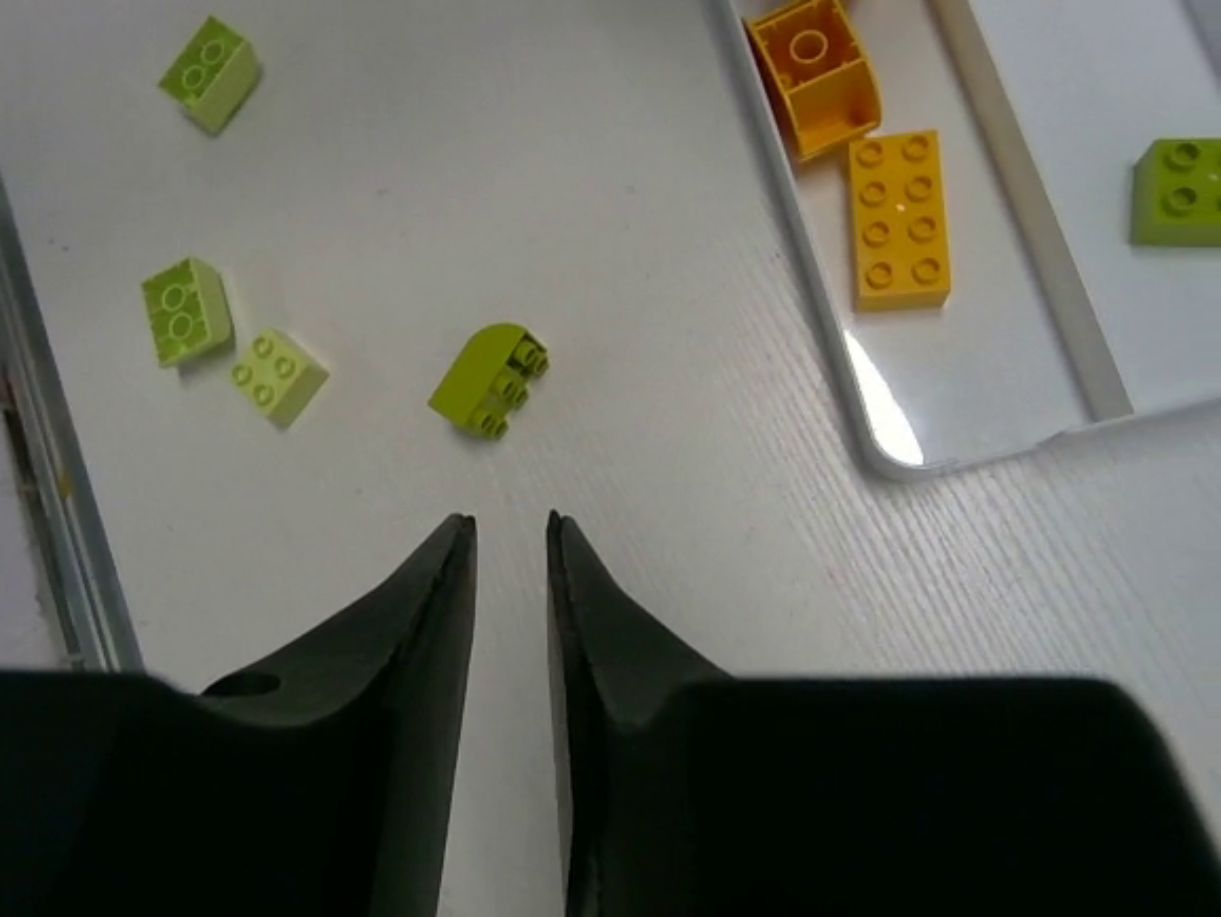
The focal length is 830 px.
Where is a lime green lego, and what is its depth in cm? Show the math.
Position in the image: (214, 72)
Edge pixels: (187, 110), (242, 38)
Apparent span = √((242 − 187)² + (110 − 38)²) = 91 px
Physical span ≈ 4.6 cm
Distance = focal length × physical span ÷ apparent span = 830 × 4.6 ÷ 91 = 42.0 cm
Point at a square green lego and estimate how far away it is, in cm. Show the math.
Position in the image: (275, 377)
Edge pixels: (248, 352), (307, 403)
Apparent span = √((307 − 248)² + (403 − 352)²) = 78 px
Physical span ≈ 3.6 cm
Distance = focal length × physical span ÷ apparent span = 830 × 3.6 ÷ 78 = 38.3 cm
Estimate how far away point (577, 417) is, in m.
0.35
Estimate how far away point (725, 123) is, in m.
0.35
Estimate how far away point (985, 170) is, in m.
0.32
